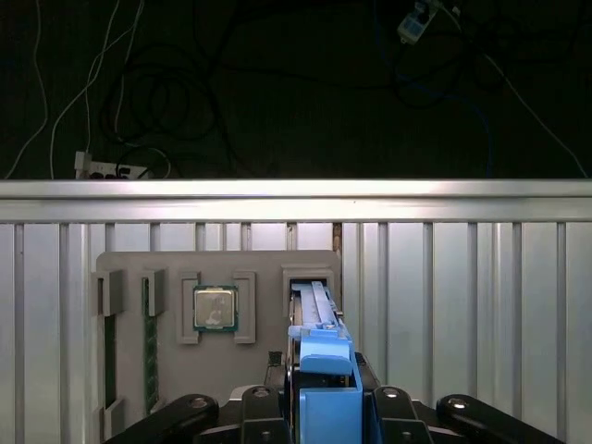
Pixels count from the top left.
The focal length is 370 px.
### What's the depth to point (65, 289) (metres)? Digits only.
0.318

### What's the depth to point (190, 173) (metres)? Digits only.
1.150

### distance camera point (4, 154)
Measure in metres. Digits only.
1.154

